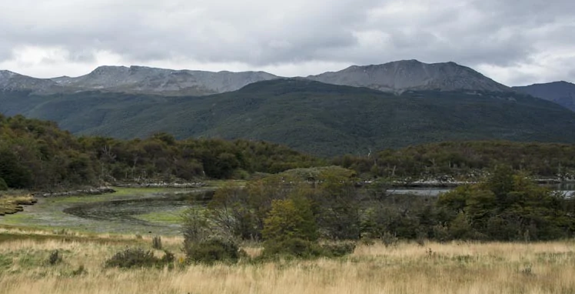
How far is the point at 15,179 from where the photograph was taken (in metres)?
77.0

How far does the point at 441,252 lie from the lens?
1674cm

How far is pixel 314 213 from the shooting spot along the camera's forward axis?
88.9ft

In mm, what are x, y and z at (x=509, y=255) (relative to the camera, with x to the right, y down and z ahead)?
(6816, 3321, 15539)

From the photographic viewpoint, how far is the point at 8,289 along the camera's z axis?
9535mm

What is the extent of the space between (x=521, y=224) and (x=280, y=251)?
13637 mm

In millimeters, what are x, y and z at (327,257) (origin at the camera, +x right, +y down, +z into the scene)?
(1281, 3569, 16404)

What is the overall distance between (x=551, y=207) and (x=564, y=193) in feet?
18.9

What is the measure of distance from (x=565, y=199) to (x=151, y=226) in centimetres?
3031

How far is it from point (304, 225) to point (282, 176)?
1145 centimetres

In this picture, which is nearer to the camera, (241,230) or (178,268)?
(178,268)

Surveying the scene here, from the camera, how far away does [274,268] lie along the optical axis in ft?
41.2

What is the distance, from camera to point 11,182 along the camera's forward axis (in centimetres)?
7667

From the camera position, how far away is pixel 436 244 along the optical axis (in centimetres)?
2018

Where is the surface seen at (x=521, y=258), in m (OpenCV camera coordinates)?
(6.72, 3.21, 14.52)

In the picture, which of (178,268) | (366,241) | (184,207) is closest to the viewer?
(178,268)

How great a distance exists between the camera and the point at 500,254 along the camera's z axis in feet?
52.3

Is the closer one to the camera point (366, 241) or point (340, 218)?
point (366, 241)

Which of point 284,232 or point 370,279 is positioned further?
point 284,232

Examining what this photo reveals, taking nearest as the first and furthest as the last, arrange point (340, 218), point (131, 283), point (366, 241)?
1. point (131, 283)
2. point (366, 241)
3. point (340, 218)

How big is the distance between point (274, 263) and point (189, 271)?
9.45ft

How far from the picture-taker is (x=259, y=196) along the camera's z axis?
2990cm

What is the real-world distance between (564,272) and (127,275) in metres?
9.71
